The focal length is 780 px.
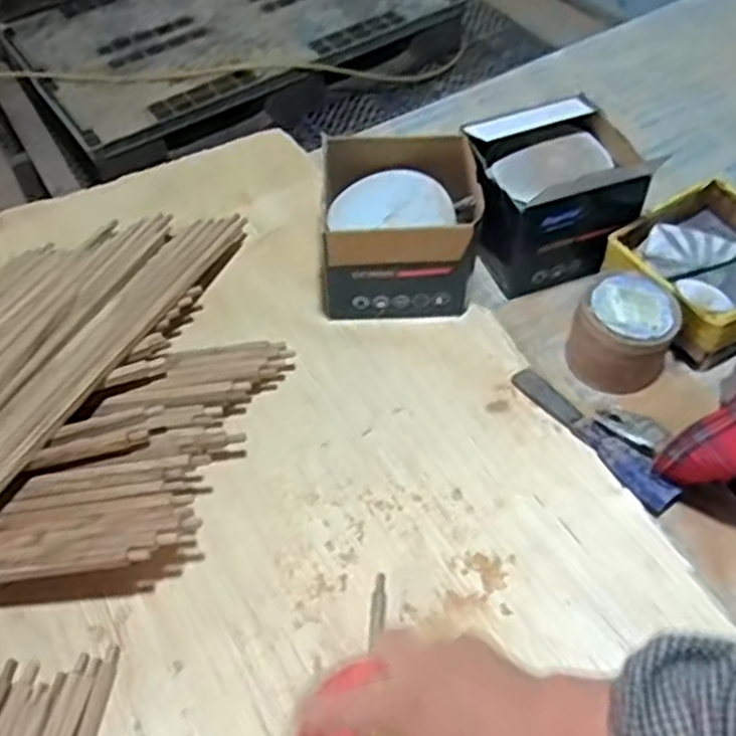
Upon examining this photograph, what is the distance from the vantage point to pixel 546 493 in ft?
2.027

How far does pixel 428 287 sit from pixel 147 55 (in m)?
1.634

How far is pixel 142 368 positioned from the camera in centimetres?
66.5

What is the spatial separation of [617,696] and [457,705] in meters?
0.082

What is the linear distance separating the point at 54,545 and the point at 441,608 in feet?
0.923

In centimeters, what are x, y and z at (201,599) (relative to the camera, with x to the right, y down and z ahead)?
(-12.4, 17.2, 58.3)

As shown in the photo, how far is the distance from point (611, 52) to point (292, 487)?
0.690 metres

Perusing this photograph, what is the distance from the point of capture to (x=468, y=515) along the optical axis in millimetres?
612

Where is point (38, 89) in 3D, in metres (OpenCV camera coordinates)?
(-0.808, -0.682, 1.926)

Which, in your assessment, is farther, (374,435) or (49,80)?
(49,80)

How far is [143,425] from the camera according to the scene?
0.614 metres

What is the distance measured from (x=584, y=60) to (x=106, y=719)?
85.9 cm

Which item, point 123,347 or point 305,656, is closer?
point 305,656

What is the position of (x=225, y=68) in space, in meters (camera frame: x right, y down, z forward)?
(-0.358, -0.753, 1.975)

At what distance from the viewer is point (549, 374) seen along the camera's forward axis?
0.692m

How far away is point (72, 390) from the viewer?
635mm

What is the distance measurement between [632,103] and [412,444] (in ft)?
1.782

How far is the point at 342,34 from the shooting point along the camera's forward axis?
6.655ft

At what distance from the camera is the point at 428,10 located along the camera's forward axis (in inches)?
76.84

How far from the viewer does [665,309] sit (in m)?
0.647

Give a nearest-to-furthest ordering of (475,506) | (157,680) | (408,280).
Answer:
1. (157,680)
2. (475,506)
3. (408,280)

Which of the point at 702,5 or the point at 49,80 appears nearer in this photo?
the point at 702,5

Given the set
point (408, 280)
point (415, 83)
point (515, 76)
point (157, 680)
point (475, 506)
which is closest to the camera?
point (157, 680)
